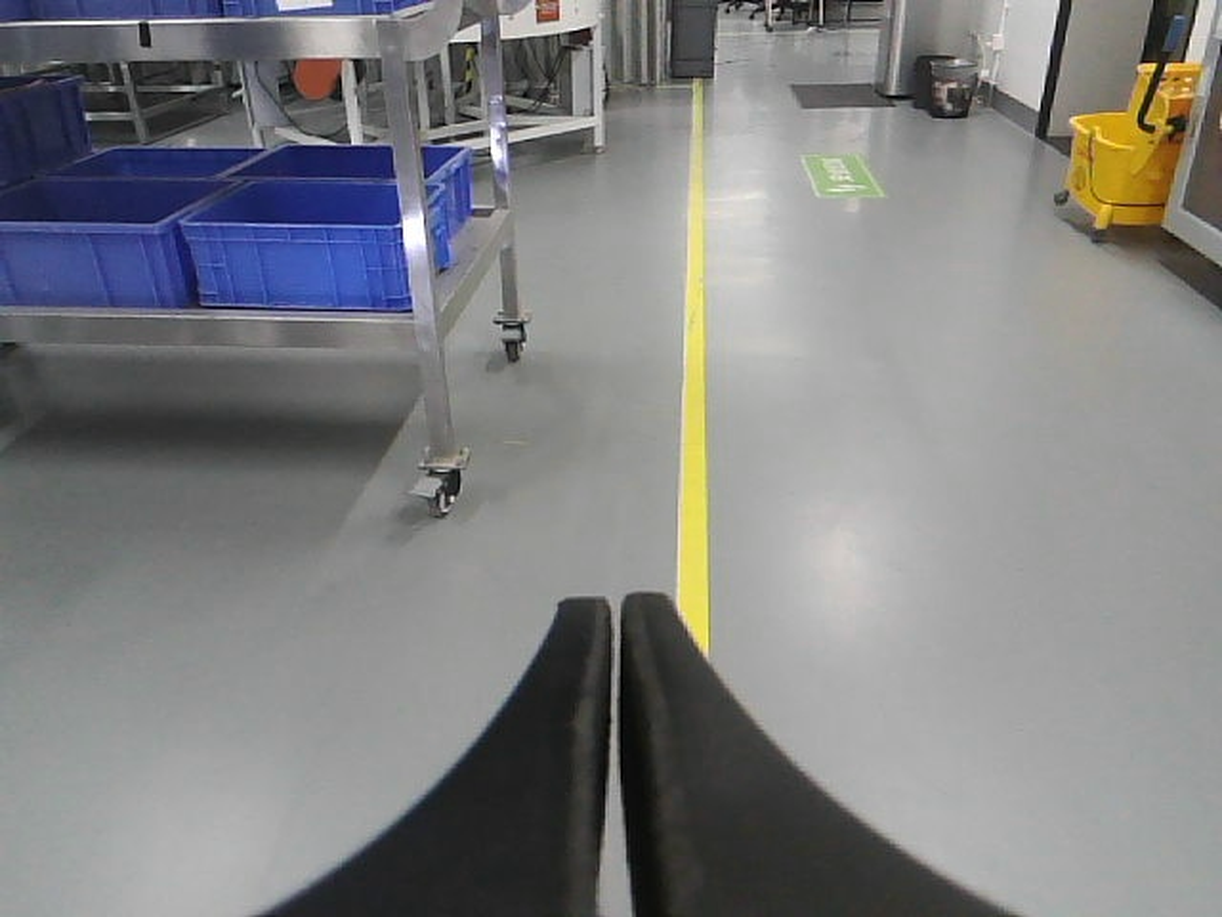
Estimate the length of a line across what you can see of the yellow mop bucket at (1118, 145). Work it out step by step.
True size ≈ 35.4 cm
Edges: (1074, 134), (1177, 160)
Size in pixels = √((1177 − 1074)² + (160 − 134)²) = 106 px
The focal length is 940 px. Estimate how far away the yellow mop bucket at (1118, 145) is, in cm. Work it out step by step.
Depth = focal length × true size ÷ size in pixels = 940 × 35.4 ÷ 106 = 313.9 cm
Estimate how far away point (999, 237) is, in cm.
327.7
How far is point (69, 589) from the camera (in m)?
1.66
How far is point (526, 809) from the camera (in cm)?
7.2
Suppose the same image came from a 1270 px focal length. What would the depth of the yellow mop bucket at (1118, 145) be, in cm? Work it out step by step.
Depth = focal length × true size ÷ size in pixels = 1270 × 35.4 ÷ 106 = 424.1 cm
